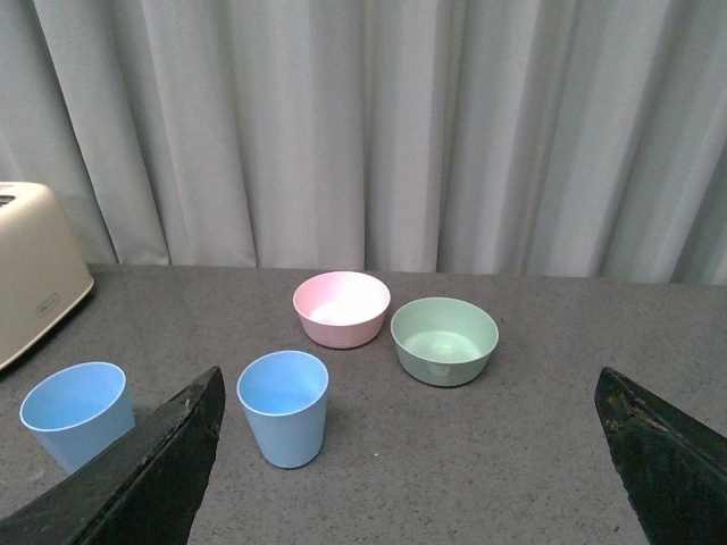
Q1. The point at [551, 397]: less than 400 mm from camera?
A1. no

Q2. Check which of the point at [169, 258] and the point at [215, 348] is farther from the camera.
A2. the point at [169, 258]

Q3. How far is the point at [80, 341] from the point at [169, 258]? Roughly is fine.
A3. 216 mm

Q4. What distance separates the point at [551, 397] from the point at [494, 160]? Roughly is fine.
A4. 334 mm

Q5. Is it the point at [80, 341] or the point at [458, 496] that's closer to the camera?
A5. the point at [458, 496]

Q6. Say which is nearer to the lens: the point at [408, 397] or the point at [494, 160].
A6. the point at [408, 397]

